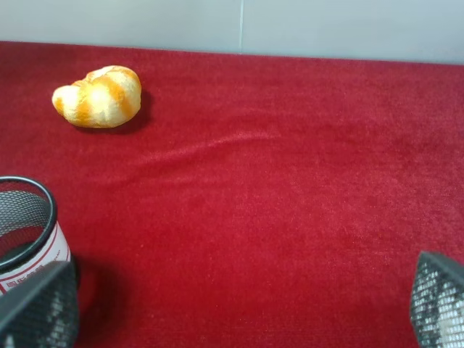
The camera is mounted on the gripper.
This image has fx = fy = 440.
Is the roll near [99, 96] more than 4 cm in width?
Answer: Yep.
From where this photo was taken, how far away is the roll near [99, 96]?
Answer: About 0.52 m.
